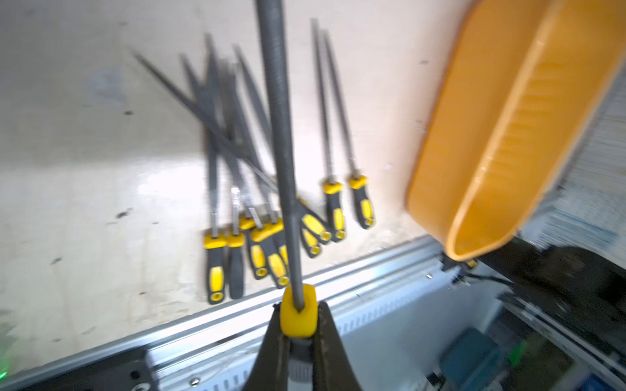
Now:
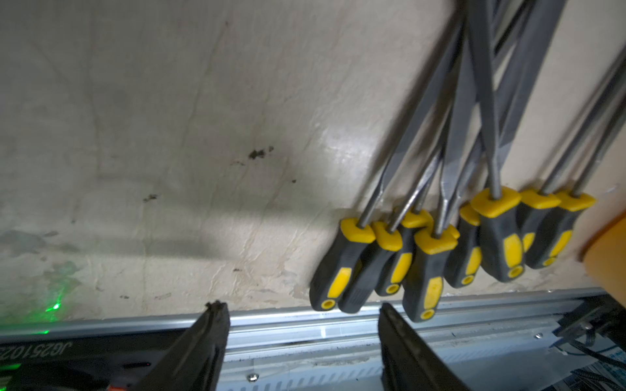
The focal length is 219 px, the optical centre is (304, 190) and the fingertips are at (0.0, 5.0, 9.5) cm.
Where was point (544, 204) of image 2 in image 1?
[333, 189]
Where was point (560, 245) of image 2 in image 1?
[367, 210]
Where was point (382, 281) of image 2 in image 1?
[248, 268]
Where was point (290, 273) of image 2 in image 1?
[187, 284]
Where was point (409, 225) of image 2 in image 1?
[245, 227]
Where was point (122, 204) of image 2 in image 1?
[36, 270]
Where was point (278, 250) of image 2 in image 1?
[168, 270]
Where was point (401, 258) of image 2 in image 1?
[252, 249]
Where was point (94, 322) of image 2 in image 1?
[37, 369]
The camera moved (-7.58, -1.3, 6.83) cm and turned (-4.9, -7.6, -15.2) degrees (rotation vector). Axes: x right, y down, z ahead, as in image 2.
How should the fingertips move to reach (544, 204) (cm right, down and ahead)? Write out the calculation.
In image 1: (333, 189)
Lens distortion: small
Without the rotation = (333, 189) rotated by (4.9, 7.6, 15.2) degrees = (365, 182)
Parallax in x = 365 - 544 = -179 px
Pixels from centre = 365 - 304 = 61 px
Depth = (focal length · move right - pixels from centre · move ahead) / parallax = (219 · (-7.58) - 61 · 6.83) / (-179) = (-1660.02 - 416.63) / (-179) = -2076.65 / (-179) = 11.6 cm
Right of the camera = (x - centre x) · depth / focal length = (544 - 304) · 11.6 / 219 = 12.7 cm
Down from the camera = (y - centre y) · depth / focal length = (204 - 190) · 11.6 / 219 = 0.7 cm
From the fingertips = (right, down, depth) - fingertips = (12.7, 0.7, 11.6) - (0.0, 5.0, 9.5) = (12.7, -4.3, 2.1) cm
Between the fingers? no
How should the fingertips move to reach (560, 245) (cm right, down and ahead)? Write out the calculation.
In image 1: (367, 210)
Lens distortion: small
Without the rotation = (367, 210) rotated by (4.9, 7.6, 15.2) degrees = (394, 212)
Parallax in x = 394 - 560 = -166 px
Pixels from centre = 394 - 304 = 90 px
Depth = (focal length · move right - pixels from centre · move ahead) / parallax = (219 · (-7.58) - 90 · 6.83) / (-166) = (-1660.02 - 614.7) / (-166) = -2274.72 / (-166) = 13.7 cm
Right of the camera ≈ 16.1 cm
Down from the camera ≈ 3.3 cm
From the fingertips = (right, down, depth) - fingertips = (16.1, 3.3, 13.7) - (0.0, 5.0, 9.5) = (16.1, -1.7, 4.2) cm
Between the fingers? no
